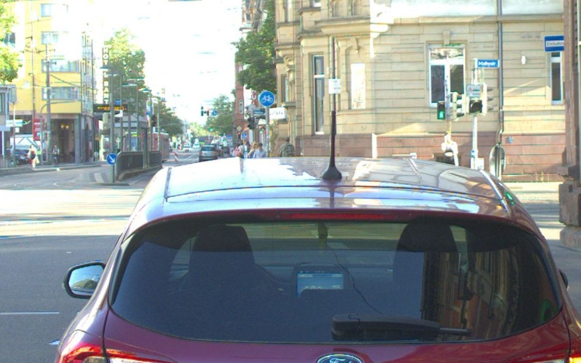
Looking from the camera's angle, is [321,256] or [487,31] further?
[487,31]

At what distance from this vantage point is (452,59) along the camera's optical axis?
62.7 meters

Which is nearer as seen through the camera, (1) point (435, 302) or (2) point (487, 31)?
(1) point (435, 302)

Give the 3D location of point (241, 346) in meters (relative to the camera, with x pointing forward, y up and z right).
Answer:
(4.63, -0.40, -0.12)

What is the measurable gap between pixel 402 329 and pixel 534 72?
2282 inches

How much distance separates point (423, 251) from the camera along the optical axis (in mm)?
4817

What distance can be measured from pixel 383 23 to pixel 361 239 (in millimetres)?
57339

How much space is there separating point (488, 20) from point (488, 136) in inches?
151

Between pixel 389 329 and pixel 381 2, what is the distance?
5770 cm

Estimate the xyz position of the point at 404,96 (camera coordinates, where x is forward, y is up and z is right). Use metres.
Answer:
(62.58, 2.81, 3.80)

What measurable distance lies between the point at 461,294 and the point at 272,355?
499 millimetres

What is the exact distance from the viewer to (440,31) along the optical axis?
6241 cm

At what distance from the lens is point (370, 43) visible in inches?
2477

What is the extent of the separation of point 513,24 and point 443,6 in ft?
7.82

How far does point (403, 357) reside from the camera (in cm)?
470

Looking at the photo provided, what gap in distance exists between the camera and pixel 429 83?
6247cm

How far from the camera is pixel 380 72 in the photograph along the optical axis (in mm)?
62850

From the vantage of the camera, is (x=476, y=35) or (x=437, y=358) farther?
(x=476, y=35)

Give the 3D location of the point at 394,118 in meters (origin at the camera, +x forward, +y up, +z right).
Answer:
(62.63, 2.09, 3.48)

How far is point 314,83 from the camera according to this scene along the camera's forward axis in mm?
77338

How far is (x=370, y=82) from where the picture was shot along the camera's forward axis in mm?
63217
